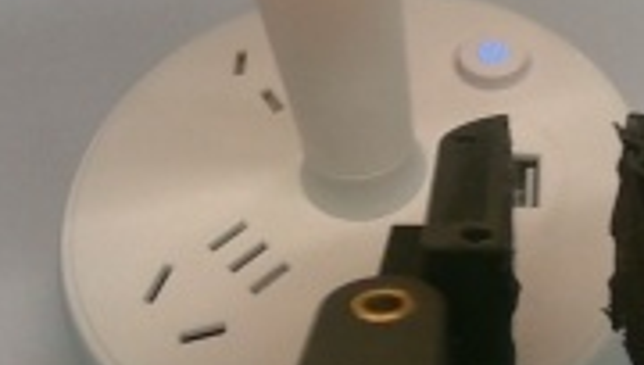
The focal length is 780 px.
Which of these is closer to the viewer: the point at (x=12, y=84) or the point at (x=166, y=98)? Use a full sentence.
Looking at the point at (x=12, y=84) and the point at (x=166, y=98), the camera sits closer to the point at (x=166, y=98).
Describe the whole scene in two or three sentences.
A round white base with an upright white column rises from a plain greyish surface. The base has several slots like those of power sockets, a USB-style port and a round part lit in blue. Dark gripper parts, one with a brass-coloured ring, reach in from the bottom and right.
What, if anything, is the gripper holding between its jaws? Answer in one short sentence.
The gripper isn't holding anything between its jaws.
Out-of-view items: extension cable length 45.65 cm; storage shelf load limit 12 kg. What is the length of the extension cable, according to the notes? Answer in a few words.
45.65 cm
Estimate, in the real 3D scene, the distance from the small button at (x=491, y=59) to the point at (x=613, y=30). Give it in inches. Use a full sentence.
Measured in 3D, the distance from the small button at (x=491, y=59) to the point at (x=613, y=30) is 2.6 in.
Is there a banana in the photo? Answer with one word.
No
